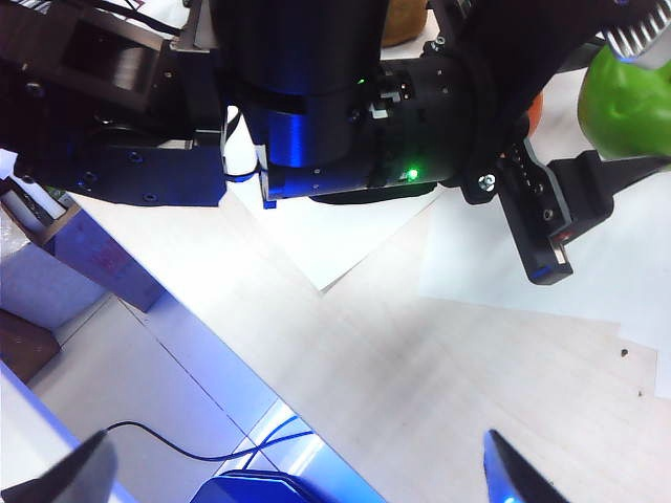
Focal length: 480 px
Measure the straight-line distance from pixel (549, 158) to pixel (213, 463). Use millimeters. -> Around 1029 mm.
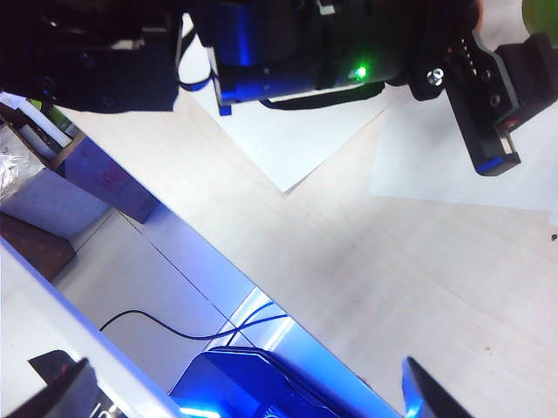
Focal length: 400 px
Measure the straight-line distance from pixel (38, 166) to pixel (69, 158). Use millimeters. -> Around 105 mm.
